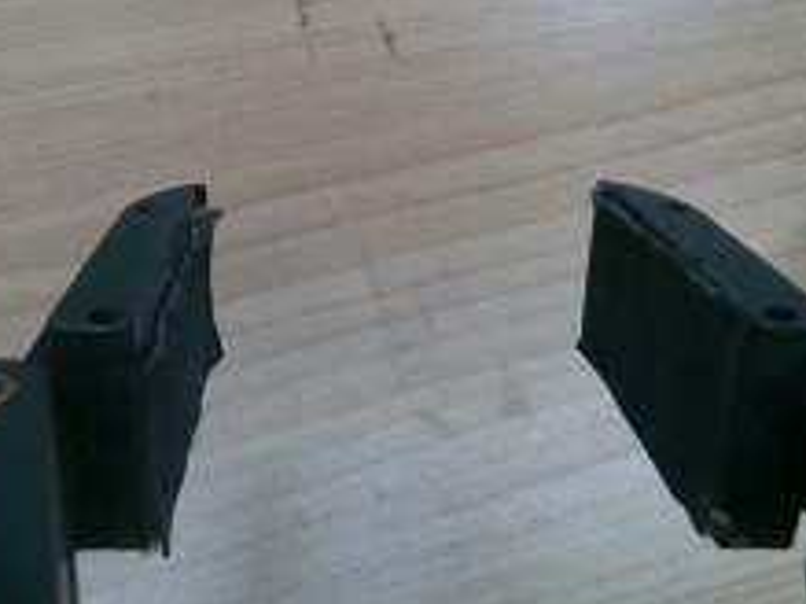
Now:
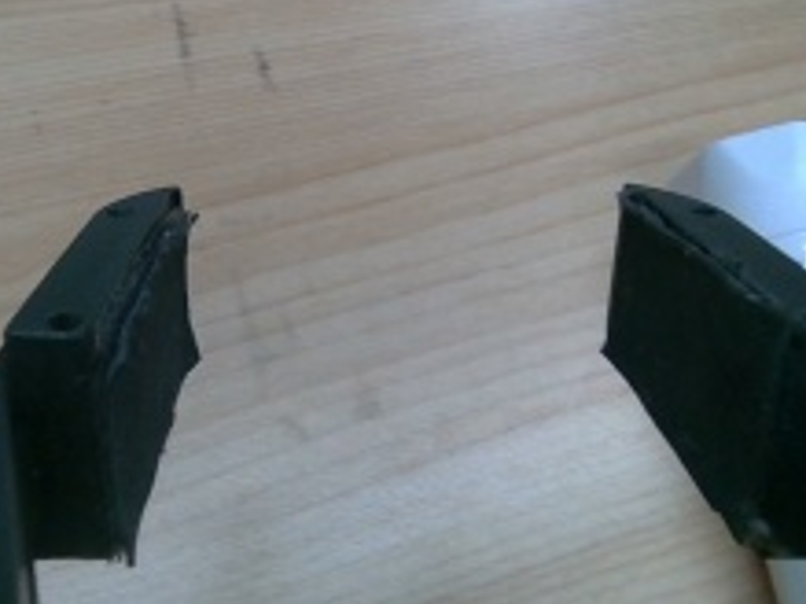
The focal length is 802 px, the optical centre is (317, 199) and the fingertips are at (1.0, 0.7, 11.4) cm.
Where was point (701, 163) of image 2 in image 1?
out of view
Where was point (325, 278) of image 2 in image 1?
[464, 261]
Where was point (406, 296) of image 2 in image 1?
[553, 283]
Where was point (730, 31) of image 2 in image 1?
out of view
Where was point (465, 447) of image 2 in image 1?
[626, 451]
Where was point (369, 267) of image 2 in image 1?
[511, 250]
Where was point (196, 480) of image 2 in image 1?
[330, 474]
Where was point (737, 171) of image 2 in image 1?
out of view
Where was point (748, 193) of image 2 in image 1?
out of view
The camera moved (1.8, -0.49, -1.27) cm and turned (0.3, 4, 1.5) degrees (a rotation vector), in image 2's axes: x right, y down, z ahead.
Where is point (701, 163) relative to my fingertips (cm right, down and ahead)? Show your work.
Same point in image 1: out of view, so can't triangulate
Depth by eye ≈ 17.2 cm
Right of the camera = (x − centre x) × depth / focal length = (701 − 317) × 17.2 / 802 = 8.2 cm
Down from the camera = (y − centre y) × depth / focal length = (163 − 199) × 17.2 / 802 = -0.8 cm
Offset = (right, down, depth) − fingertips = (8.2, -0.8, 17.2) − (1.0, 0.7, 11.4) = (7.2, -1.5, 5.8) cm
If I closed now, would that point be between the fingertips? no
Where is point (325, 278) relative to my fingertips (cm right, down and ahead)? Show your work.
Same point in image 1: (464, 261)
Lens distortion: small
Corrected for the turn = (464, 261) rotated by (-0.3, -4, -1.5) degrees = (408, 261)
Shift in x = 408 − 325 = 83 px
Pixels from centre = 408 − 317 = 91 px
Depth = (focal length × move right − pixels from centre × move ahead) / shift = (802 × 1.8 − 91 × (-1.27)) / 83 = (1443.6 − (-115.57)) / 83 = 1559.17 / 83 = 18.8 cm
Right of the camera = (x − centre x) × depth / focal length = (325 − 317) × 18.8 / 802 = 0.2 cm
Down from the camera = (y − centre y) × depth / focal length = (278 − 199) × 18.8 / 802 = 1.9 cm
Offset = (right, down, depth) − fingertips = (0.2, 1.9, 18.8) − (1.0, 0.7, 11.4) = (-0.8, 1.2, 7.4) cm
If I closed now, would that point be between the fingertips? no
